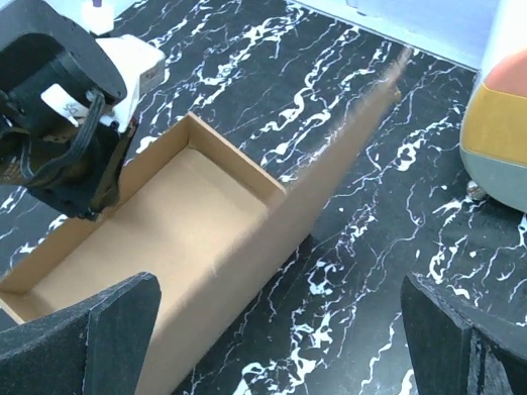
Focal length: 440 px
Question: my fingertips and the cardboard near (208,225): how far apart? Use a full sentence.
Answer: From the end effector fingertips to the cardboard near (208,225) it is 36.2 cm.

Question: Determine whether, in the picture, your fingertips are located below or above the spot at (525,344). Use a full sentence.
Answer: In the picture, the fingertips are above the spot at (525,344).

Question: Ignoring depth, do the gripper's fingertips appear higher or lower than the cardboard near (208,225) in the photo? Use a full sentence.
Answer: The gripper's fingertips are lower in the photo.

